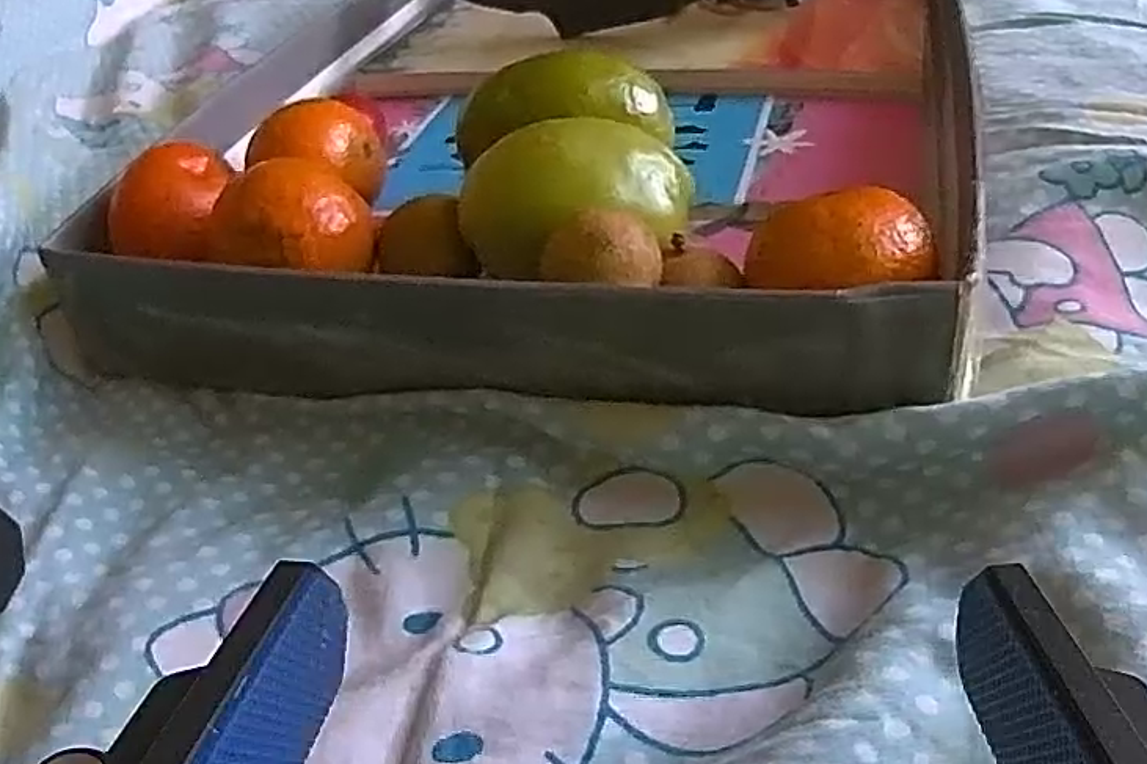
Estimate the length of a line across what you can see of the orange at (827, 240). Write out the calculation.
Physical span ≈ 3.5 cm
Opposite edges: (749, 249), (928, 229)
Apparent span = √((928 - 749)² + (249 - 229)²) = 180 px
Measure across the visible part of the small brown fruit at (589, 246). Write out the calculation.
Physical span ≈ 2.3 cm
Opposite edges: (544, 244), (660, 250)
Apparent span = √((660 - 544)² + (250 - 244)²) = 116 px
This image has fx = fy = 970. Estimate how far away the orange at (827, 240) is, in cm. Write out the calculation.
Depth = focal length · physical span / apparent span = 970 · 3.5 / 180 = 18.9 cm
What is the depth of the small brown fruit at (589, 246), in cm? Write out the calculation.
Depth = focal length · physical span / apparent span = 970 · 2.3 / 116 = 19.2 cm
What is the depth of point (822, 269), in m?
0.176
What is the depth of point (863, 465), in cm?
17.3
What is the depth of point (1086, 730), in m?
0.076
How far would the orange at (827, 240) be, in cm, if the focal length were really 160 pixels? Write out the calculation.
Depth = focal length · physical span / apparent span = 160 · 3.5 / 180 = 3.1 cm
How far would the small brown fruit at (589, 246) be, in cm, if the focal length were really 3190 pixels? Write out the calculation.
Depth = focal length · physical span / apparent span = 3190 · 2.3 / 116 = 63.2 cm
